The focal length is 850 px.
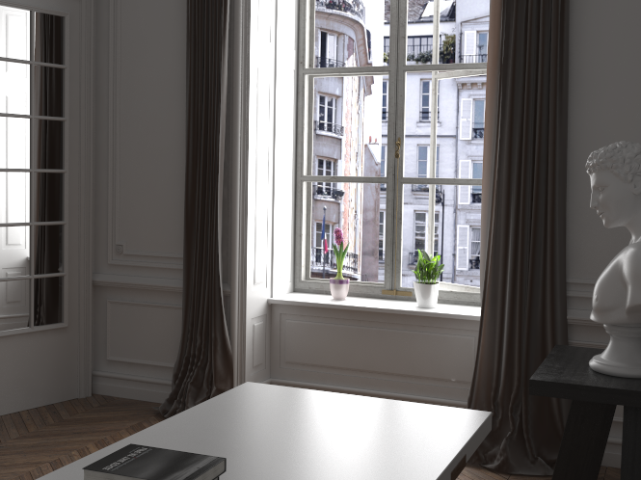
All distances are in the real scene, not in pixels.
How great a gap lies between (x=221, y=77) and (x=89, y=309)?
1.79 meters

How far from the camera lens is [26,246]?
5319 millimetres

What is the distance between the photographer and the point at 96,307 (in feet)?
19.0

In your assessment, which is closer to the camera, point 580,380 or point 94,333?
point 580,380

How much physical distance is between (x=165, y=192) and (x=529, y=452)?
2750mm

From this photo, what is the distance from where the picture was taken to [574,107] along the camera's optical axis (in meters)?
4.51

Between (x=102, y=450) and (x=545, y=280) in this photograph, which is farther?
(x=545, y=280)

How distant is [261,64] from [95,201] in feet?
4.84

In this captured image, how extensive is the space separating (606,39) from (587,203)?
868 millimetres

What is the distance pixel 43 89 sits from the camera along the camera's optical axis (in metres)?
5.34

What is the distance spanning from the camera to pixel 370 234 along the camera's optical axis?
28.3 ft

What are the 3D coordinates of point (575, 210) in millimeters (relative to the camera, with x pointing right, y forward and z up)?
(1365, 4543, 158)

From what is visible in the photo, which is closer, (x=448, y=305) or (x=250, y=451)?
(x=250, y=451)

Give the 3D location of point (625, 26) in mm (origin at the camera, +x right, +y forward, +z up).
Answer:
(1580, 4383, 1108)

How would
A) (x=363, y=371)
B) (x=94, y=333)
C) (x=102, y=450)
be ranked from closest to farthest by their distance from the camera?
(x=102, y=450), (x=363, y=371), (x=94, y=333)

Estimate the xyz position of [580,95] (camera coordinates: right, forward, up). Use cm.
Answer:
(138, 449, 76)

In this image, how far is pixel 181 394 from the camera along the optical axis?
5.30 m

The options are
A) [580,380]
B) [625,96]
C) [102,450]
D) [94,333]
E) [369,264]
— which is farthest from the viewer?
[369,264]

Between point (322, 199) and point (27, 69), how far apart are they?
13.0 feet

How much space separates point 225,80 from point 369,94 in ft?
11.7

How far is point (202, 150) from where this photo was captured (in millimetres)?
5308

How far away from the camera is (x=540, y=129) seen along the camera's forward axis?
4442 millimetres

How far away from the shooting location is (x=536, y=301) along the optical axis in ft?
14.8
